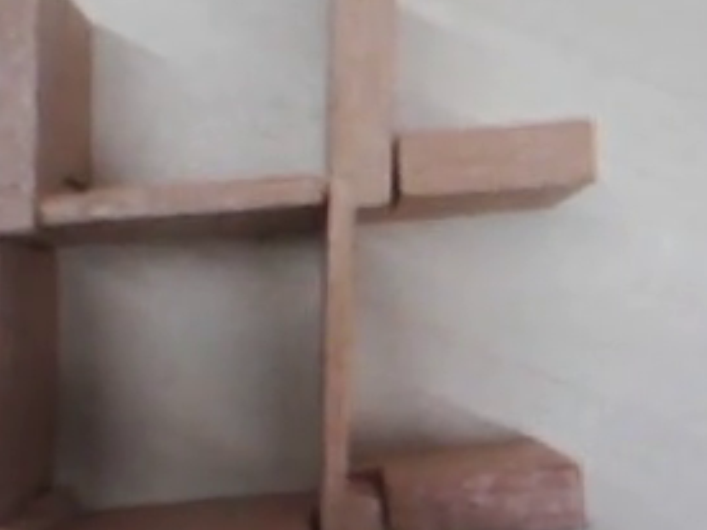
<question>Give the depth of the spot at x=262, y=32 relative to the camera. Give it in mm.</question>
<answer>around 140 millimeters</answer>
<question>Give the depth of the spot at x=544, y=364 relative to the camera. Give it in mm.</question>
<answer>around 139 millimeters</answer>
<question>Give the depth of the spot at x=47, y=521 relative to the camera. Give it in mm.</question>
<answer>around 123 millimeters</answer>
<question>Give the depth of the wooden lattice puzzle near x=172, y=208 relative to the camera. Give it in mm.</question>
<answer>around 114 millimeters</answer>
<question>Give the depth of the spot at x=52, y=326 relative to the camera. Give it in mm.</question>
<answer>around 134 millimeters</answer>
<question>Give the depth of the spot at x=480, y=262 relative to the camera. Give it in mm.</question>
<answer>around 140 millimeters</answer>
